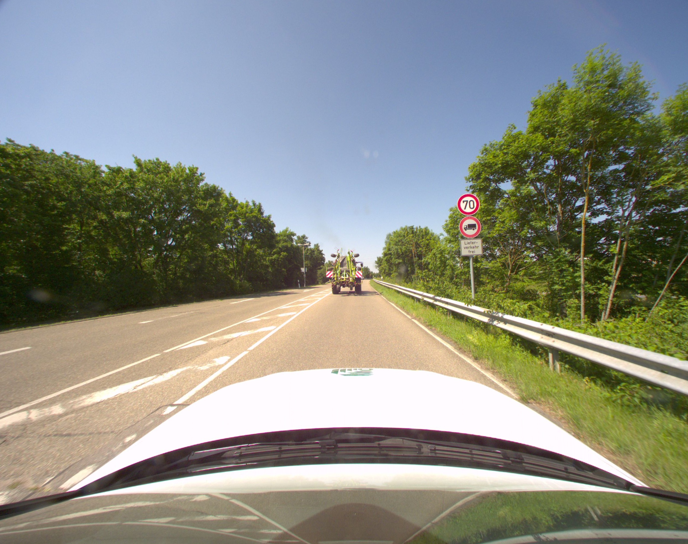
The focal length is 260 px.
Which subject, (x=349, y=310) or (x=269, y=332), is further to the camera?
(x=349, y=310)

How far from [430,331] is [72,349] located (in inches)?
323

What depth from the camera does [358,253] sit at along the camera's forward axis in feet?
60.9

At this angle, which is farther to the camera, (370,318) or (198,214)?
(198,214)

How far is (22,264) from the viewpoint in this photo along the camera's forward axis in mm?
14867

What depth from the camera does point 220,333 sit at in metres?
6.78

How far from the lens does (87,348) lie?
5610 millimetres

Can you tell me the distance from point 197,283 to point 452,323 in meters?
23.3

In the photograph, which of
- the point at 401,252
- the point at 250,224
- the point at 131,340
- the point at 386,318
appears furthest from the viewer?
the point at 401,252

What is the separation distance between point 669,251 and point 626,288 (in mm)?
1748

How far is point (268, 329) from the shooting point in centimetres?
729

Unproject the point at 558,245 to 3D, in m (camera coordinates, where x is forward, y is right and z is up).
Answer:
(10.54, 8.59, 1.00)

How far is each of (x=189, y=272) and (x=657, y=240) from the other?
94.2 feet

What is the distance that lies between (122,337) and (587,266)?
1603cm

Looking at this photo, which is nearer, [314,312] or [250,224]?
[314,312]

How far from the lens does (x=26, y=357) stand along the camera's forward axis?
520 cm

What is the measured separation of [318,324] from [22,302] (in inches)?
609

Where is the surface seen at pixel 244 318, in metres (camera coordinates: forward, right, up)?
(9.30, -3.77, -1.70)

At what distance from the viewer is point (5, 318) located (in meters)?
12.3

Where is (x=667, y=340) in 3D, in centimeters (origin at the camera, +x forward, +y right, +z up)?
(533, 660, -142)

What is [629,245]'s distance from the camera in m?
9.73

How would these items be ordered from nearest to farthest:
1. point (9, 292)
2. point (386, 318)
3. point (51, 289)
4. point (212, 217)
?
point (386, 318), point (9, 292), point (51, 289), point (212, 217)

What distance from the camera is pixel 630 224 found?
11.1m
